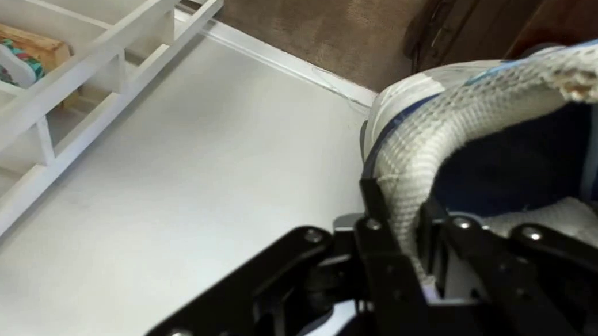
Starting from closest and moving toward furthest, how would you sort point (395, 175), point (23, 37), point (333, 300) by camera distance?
1. point (333, 300)
2. point (395, 175)
3. point (23, 37)

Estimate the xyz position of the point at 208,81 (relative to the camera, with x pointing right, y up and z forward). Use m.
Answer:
(-0.250, 0.240, 1.174)

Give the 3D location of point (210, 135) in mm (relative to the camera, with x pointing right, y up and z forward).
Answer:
(-213, 79, 1032)

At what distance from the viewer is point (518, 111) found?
5.76 inches

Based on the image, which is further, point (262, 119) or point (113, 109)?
point (262, 119)

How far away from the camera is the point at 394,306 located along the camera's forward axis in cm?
8.6

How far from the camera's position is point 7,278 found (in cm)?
67.6

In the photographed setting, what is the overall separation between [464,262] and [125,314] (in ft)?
2.299

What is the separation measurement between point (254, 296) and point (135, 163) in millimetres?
874

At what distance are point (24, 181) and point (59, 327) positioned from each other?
0.233 meters

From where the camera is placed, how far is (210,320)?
90 millimetres

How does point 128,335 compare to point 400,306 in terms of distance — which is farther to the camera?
point 128,335

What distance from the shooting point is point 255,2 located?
1301mm

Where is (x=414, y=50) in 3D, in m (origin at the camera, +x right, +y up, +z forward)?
(0.315, 0.322, 1.130)

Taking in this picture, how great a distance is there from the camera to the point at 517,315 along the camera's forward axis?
0.266ft

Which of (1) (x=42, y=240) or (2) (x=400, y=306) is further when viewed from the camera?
(1) (x=42, y=240)

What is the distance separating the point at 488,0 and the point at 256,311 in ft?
2.220

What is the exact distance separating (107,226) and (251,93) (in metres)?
0.564

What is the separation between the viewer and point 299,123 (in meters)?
1.179

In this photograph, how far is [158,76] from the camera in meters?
1.120

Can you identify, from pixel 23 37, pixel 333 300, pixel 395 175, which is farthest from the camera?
pixel 23 37

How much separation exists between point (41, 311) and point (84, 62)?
1.306 feet

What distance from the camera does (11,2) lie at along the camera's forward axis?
807mm
